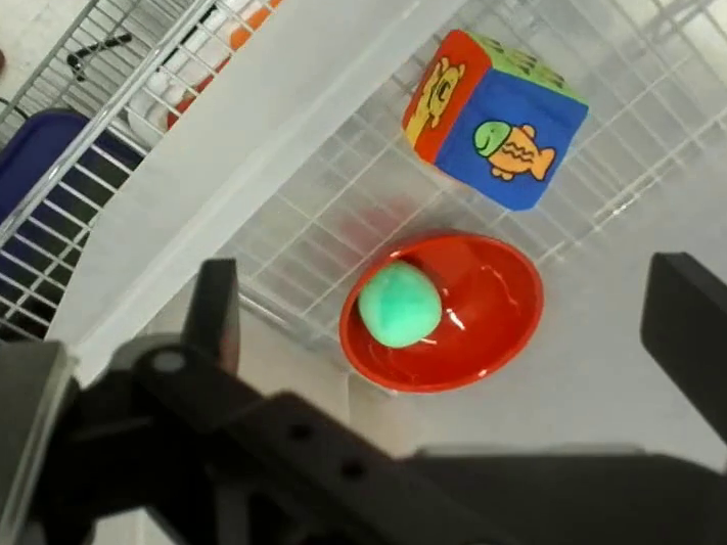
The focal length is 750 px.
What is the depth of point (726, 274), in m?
0.663
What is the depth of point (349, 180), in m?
0.574
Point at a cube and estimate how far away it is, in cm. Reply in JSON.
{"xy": [508, 128], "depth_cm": 46.4}
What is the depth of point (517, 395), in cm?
72.1
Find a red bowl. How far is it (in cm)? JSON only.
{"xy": [490, 307], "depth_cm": 63.9}
